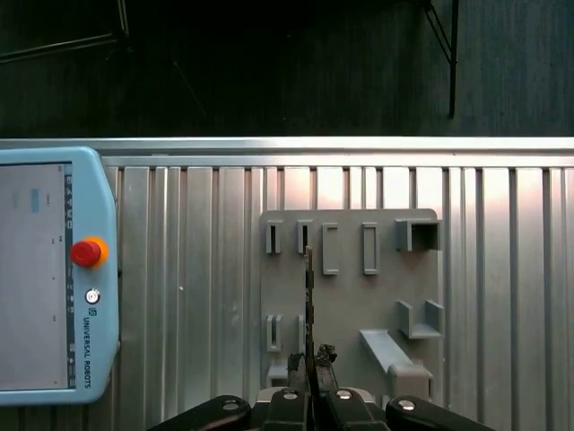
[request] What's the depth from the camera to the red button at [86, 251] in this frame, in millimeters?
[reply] 382 mm
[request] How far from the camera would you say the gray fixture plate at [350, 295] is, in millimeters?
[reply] 417 mm
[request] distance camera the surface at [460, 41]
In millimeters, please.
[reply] 1260 mm
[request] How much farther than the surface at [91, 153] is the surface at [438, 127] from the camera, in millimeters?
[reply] 835 mm
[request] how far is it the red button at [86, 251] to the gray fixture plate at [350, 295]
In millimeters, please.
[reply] 298 mm
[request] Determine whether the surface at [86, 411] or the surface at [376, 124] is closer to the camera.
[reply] The surface at [86, 411]
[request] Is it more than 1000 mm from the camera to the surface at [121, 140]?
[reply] No
